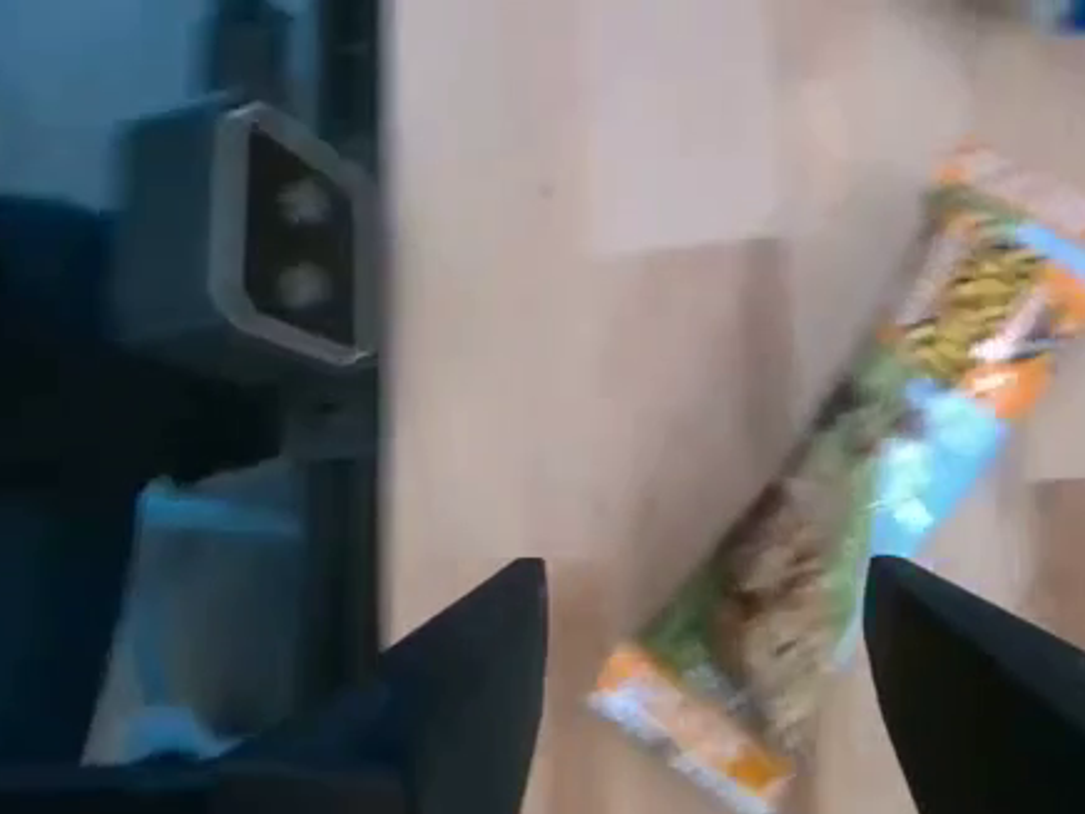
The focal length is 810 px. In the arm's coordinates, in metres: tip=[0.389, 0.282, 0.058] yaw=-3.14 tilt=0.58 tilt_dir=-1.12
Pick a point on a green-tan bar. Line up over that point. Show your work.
Green-tan bar: at (817, 586)
Going straight down, the gripper lands at: (757, 585)
Error right in the picture ≈ 0.011 m
Error up in the picture ≈ 0.000 m
Picture right, in the arm's axes = (cos(yaw), sin(yaw)) = (cos(-3.14), sin(-3.14)) = (-1.000, -0.002)
Picture up, in the arm's axes = (-sin(yaw), cos(yaw)) = (0.002, -1.000)
Move = error right × picture right + error up × picture up = 0.011 × (-1.000, -0.002) + 0.000 × (0.002, -1.000) = (-0.011, 0.000) m
Target = tip + move = (0.389, 0.282) + (-0.011, 0.000) = (0.378, 0.282) m
Distance to move = √((-0.011)² + 0.000²) = 0.011 m
Already lined up (within 0.02 m)? 0.011 < 0.02, so yes
